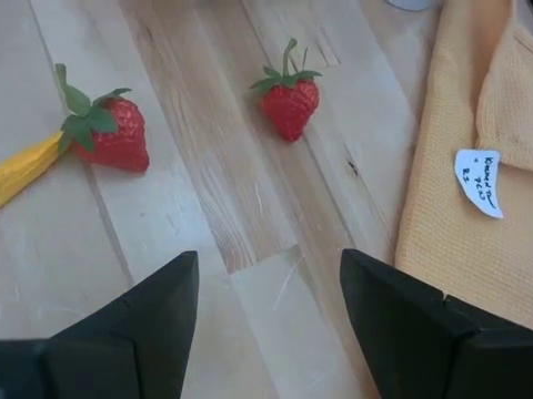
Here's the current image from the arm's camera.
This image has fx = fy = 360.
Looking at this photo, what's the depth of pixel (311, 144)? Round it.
roughly 22 centimetres
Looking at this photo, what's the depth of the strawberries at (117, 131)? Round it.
roughly 15 centimetres
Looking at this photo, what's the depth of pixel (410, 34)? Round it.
roughly 29 centimetres
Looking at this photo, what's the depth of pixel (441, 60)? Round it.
roughly 28 centimetres
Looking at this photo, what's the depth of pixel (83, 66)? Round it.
roughly 18 centimetres
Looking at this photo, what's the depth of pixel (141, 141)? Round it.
roughly 16 centimetres
